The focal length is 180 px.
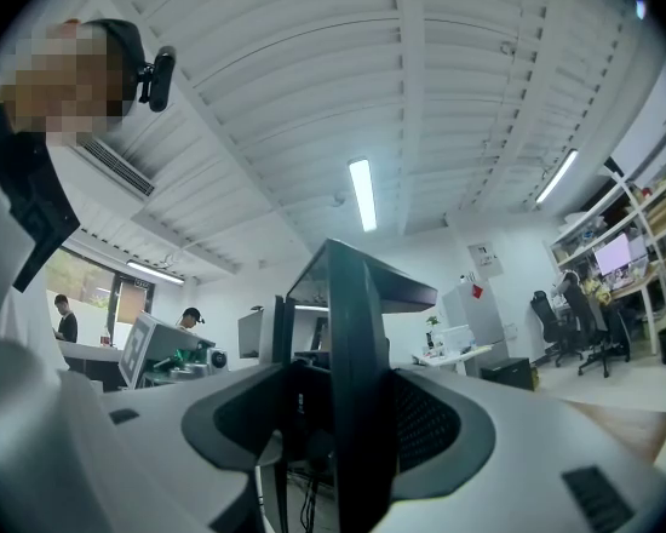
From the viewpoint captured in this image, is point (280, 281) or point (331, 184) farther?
point (280, 281)

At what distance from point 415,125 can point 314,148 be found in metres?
0.966

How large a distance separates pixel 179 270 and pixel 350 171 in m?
4.099

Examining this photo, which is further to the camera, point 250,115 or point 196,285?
point 196,285

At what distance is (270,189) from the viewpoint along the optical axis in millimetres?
2014

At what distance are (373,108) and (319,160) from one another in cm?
73.1

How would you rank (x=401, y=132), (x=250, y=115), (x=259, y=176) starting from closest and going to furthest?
(x=250, y=115) → (x=401, y=132) → (x=259, y=176)

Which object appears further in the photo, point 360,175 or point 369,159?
point 369,159

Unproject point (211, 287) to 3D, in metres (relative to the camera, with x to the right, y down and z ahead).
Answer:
(-2.771, 0.459, 3.690)

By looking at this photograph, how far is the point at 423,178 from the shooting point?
212.3 cm

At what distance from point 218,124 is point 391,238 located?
9.246ft

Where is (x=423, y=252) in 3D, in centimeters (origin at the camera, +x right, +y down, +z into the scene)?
(147.6, -23.8, 280.7)

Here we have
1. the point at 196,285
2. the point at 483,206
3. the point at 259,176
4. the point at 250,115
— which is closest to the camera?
the point at 250,115

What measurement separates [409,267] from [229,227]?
8.890 feet

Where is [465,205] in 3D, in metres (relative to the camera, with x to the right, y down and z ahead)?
(2.281, -1.081, 2.675)

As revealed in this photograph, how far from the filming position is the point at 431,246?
110.37 inches

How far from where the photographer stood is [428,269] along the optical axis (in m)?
2.673

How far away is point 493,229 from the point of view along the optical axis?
8.211 feet

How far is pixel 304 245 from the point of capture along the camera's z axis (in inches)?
116.89

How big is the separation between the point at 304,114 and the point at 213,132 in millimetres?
761

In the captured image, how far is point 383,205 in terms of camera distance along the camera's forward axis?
8.317 feet

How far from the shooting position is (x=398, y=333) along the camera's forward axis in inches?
95.67

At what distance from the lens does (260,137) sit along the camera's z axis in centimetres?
142.1
